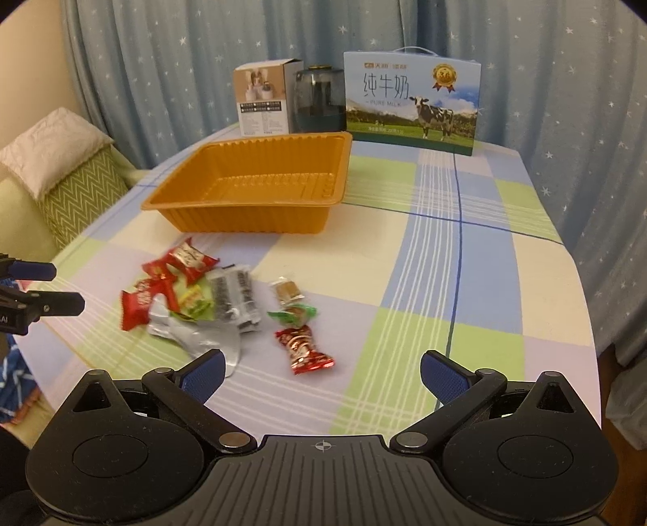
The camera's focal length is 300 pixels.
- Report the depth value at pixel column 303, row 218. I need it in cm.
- The camera sees pixel column 303, row 218 at a depth of 34.9 cm.
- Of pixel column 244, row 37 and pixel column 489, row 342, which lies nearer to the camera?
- Of pixel column 244, row 37 and pixel column 489, row 342, the shallower in depth is pixel column 489, row 342.
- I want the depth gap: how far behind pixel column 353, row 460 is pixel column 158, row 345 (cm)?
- How much farther pixel column 158, row 345 is than pixel column 353, row 460 from the camera: 21.8 cm.
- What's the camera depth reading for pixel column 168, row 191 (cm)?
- The camera sees pixel column 168, row 191 at a depth of 39.4 cm.
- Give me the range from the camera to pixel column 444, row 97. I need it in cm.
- Measured from the camera, pixel column 444, row 97 is 47.7 cm away.
